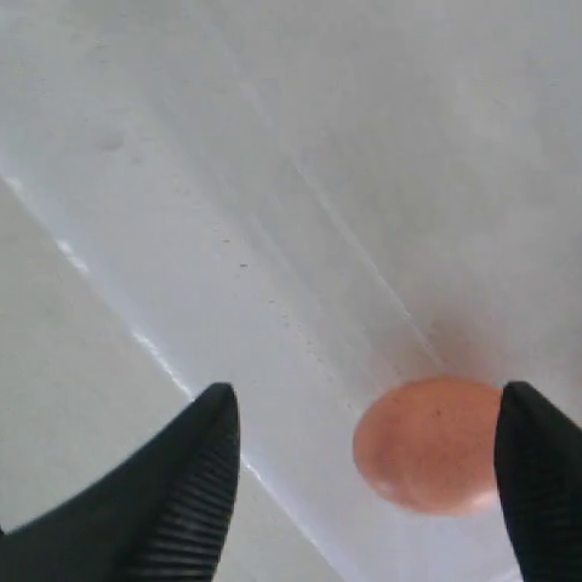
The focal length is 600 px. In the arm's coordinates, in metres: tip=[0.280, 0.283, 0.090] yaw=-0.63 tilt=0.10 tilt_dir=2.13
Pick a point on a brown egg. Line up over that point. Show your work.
Brown egg: pixel (426, 437)
Spot straight below the gripper: (392, 278)
Offset right in the picture ≈ 0.013 m
Offset up in the picture ≈ -0.035 m
Picture right, in the arm's axes = (cos(yaw), sin(yaw)) = (cos(-0.63), sin(-0.63)) = (0.808, -0.589)
Picture up, in the arm's axes = (-sin(yaw), cos(yaw)) = (0.589, 0.808)
Move = offset right × picture right + offset up × picture up = 0.013 × (0.808, -0.589) + (-0.035) × (0.589, 0.808) = (-0.010, -0.036) m
New position = tip + move = (0.280, 0.283) + (-0.010, -0.036) = (0.270, 0.247) m
Distance to move = √((-0.010)² + (-0.036)²) = 0.037 m
Lined up to begin with (within 0.02 m)? 0.037 ≥ 0.02, so no
